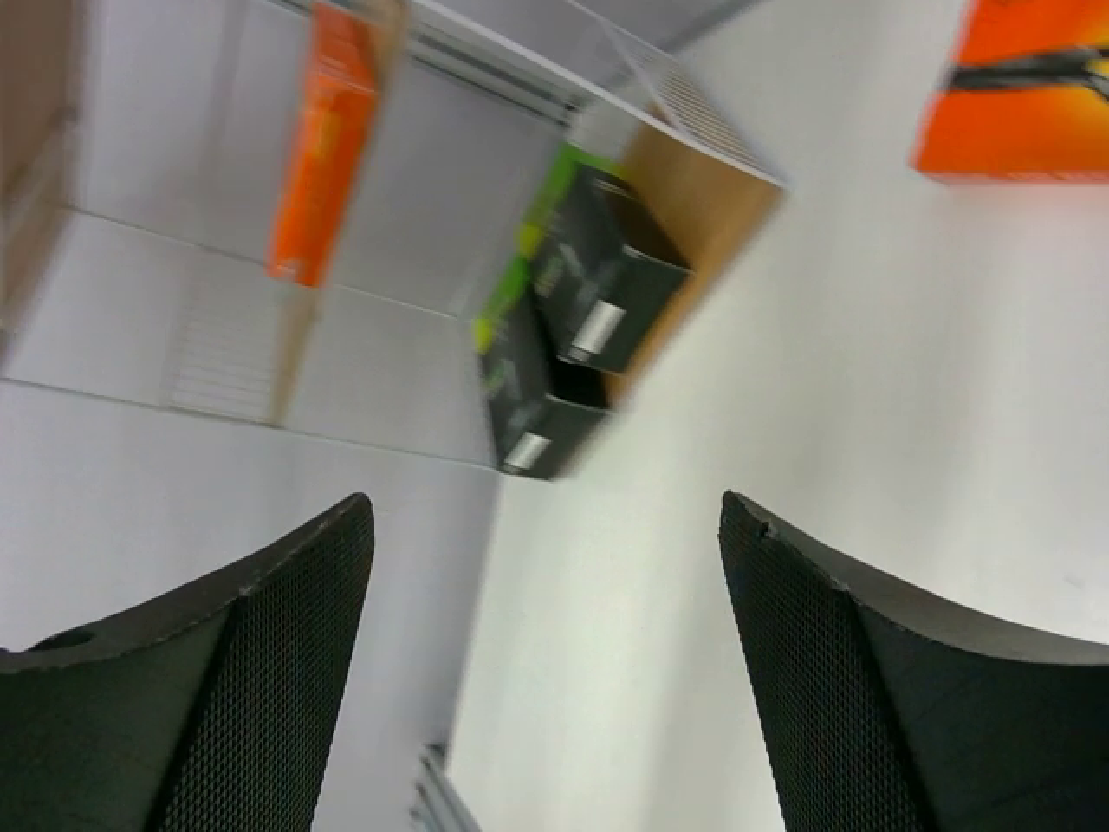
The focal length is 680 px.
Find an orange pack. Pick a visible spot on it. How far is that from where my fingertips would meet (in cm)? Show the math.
Where the fingertips would meet: at (543, 513), depth ≈ 14.9 cm
Orange pack: at (340, 91), depth ≈ 27.7 cm
Forward = object depth - fingertip depth = 27.7 - 14.9 = 12.8 cm
Right of the fingertips ≈ -8.5 cm
Down from the fingertips ≈ -15.6 cm
Straight-line distance = sqrt(forward^2 + right^2 + down^2) = sqrt(12.8^2 + (-8.5)^2 + (-15.6)^2) = 21.9 cm
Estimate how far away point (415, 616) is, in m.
0.733
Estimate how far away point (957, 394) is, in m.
0.308
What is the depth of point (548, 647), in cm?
57.0
